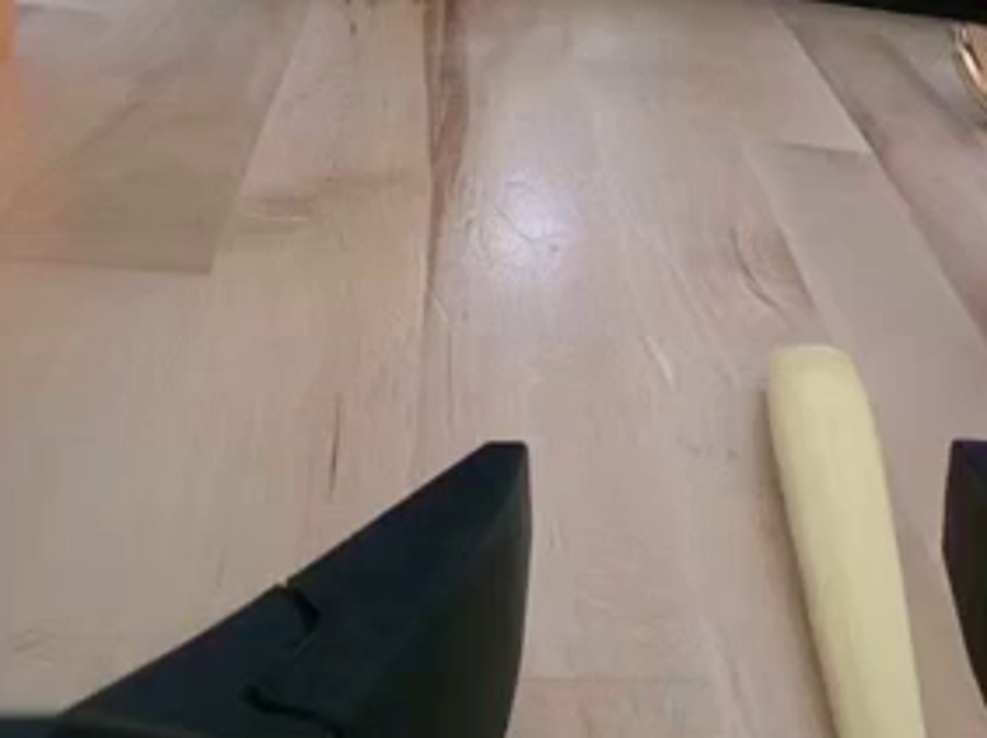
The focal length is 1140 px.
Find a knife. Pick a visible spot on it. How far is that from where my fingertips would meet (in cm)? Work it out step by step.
Where the fingertips would meet: pixel (744, 502), depth ~ 11.0 cm
Knife: pixel (820, 403), depth ~ 21.9 cm
Ahead = object depth - fingertip depth = 21.9 - 11.0 = 10.9 cm
Right of the fingertips ~ 2.5 cm
Down from the fingertips ~ 0.0 cm
Total distance = sqrt(ahead**2 + right**2 + down**2) = sqrt(10.9**2 + 2.5**2 + 0.0**2) = 11.2 cm
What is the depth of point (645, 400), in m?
0.230
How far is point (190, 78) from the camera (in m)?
0.322
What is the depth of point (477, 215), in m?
0.283
